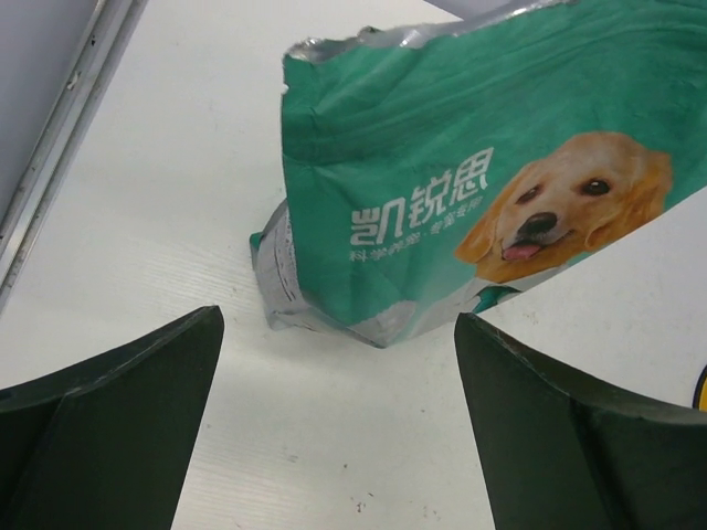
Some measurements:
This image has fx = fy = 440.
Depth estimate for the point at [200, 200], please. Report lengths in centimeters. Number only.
43.7
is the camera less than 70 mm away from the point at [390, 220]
No
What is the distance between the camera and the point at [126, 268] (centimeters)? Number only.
41.0
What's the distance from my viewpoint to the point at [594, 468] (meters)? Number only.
0.063
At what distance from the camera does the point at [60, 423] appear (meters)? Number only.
0.069
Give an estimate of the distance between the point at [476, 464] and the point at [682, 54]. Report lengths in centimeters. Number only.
42.1
